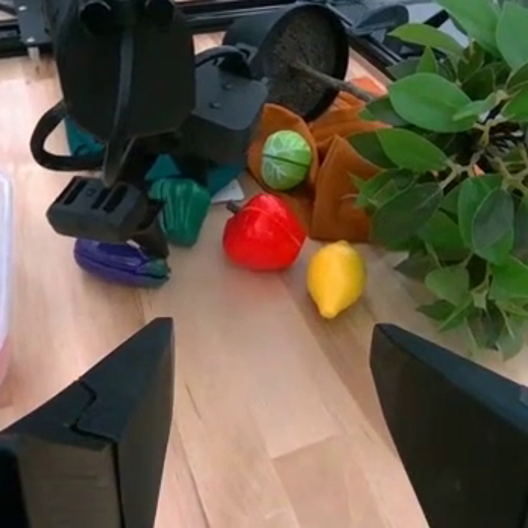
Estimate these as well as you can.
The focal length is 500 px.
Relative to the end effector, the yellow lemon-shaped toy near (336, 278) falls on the right.
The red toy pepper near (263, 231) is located 26 cm from the end effector's fingertips.
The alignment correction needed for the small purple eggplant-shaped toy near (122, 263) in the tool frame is 9 cm to the left and 7 cm down.
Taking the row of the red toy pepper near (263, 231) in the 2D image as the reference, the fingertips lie below it.
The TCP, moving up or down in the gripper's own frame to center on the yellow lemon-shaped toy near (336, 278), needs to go 8 cm down.
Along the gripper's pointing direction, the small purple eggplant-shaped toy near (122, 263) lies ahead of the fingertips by 25 cm.
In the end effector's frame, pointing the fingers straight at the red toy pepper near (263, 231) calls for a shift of 2 cm to the right and 5 cm down.
